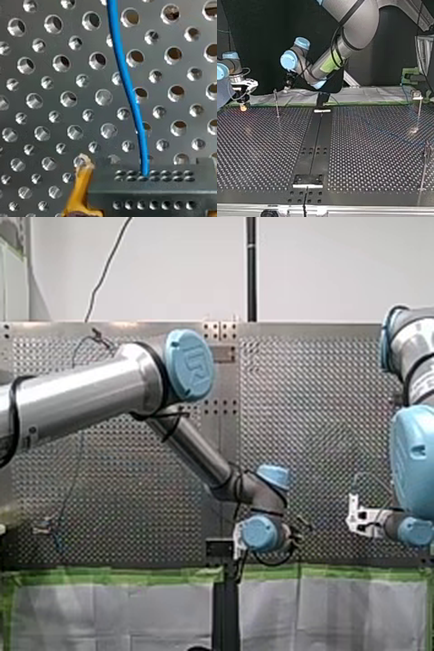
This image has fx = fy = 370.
Q: Between the point at (x=1, y=169) and the connector seen at (x=155, y=189), which is nearer the lens? Answer in JSON.
A: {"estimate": "connector seen at (x=155, y=189)"}
Q: I want to know how far the point at (x=72, y=77) is from the camera. (in m) Answer in JSON.
A: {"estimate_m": 0.203}
Q: What's the distance from my viewpoint to the point at (x=94, y=114) in m? Answer in JSON.
A: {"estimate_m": 0.208}
Q: dist the point at (x=1, y=169) to the connector seen at (x=155, y=189) in m? Answer in JSON.
A: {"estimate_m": 0.151}
Q: Depth of the point at (x=94, y=3) from the viewer in m? Answer in JSON.
A: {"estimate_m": 0.187}
Q: how far between the point at (x=94, y=3) and the point at (x=94, y=114)
(in m) Answer in JSON.
A: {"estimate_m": 0.059}
Q: Quick one: depth of the point at (x=19, y=142) in m? Answer in JSON.
A: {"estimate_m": 0.225}
Q: Estimate depth: the point at (x=14, y=91). (in m) Answer in JSON.
A: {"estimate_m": 0.214}
